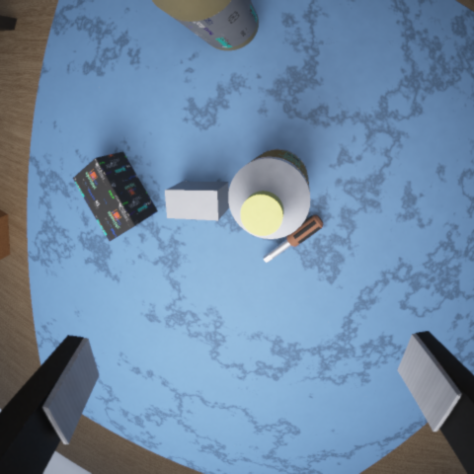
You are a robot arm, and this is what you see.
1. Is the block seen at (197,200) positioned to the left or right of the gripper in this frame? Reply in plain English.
Left, as far as I can tell.
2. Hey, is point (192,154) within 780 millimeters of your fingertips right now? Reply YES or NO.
YES
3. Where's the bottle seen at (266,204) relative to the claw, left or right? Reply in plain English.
Should be right.
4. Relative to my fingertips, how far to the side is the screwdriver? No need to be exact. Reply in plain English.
Should be 76 millimeters to the right.
